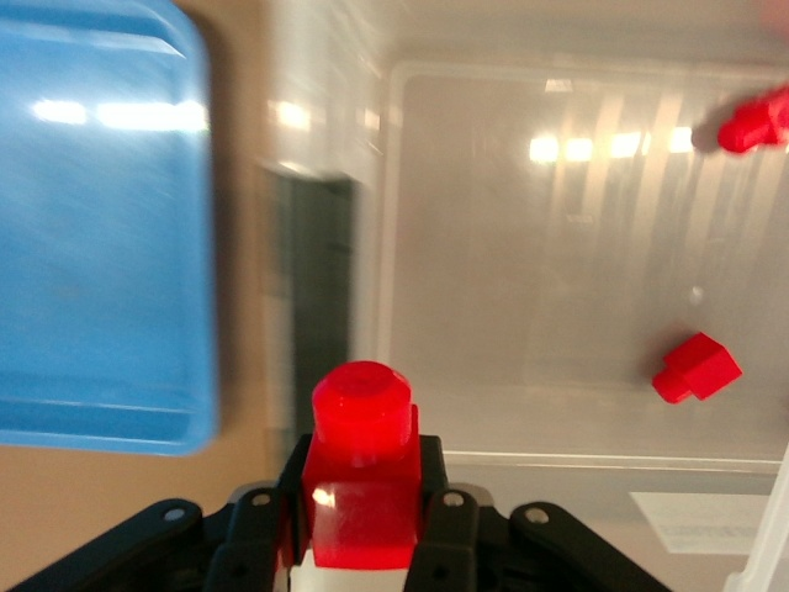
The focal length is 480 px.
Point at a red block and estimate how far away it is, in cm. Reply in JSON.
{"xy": [363, 469], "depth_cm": 12.2}
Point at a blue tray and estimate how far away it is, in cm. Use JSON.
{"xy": [107, 357], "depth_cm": 38.9}
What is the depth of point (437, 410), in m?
0.411
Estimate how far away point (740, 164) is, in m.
0.349
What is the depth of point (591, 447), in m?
0.427
